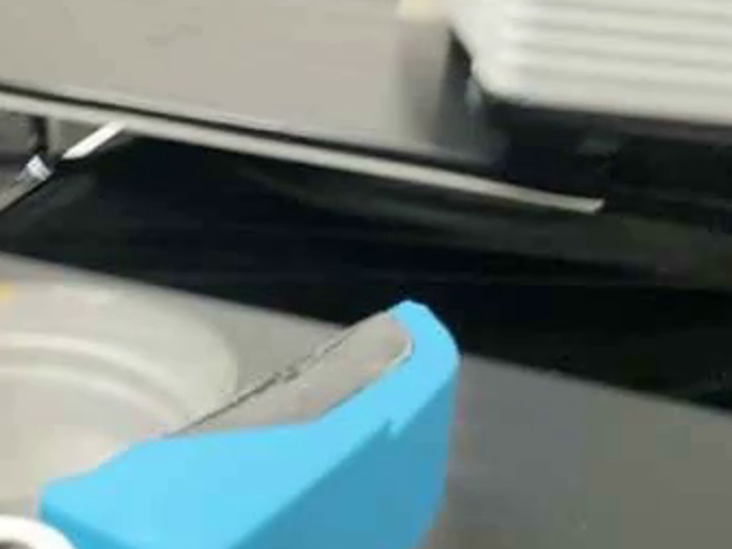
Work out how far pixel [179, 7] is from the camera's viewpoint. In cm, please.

Around 60.2 cm.

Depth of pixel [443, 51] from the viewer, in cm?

Around 56.9 cm.

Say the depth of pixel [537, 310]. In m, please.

Around 0.646 m.

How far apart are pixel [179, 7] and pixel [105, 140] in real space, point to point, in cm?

Around 20.3 cm.

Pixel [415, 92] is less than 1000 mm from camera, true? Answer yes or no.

Yes.

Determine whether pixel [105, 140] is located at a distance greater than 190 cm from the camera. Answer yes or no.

No.

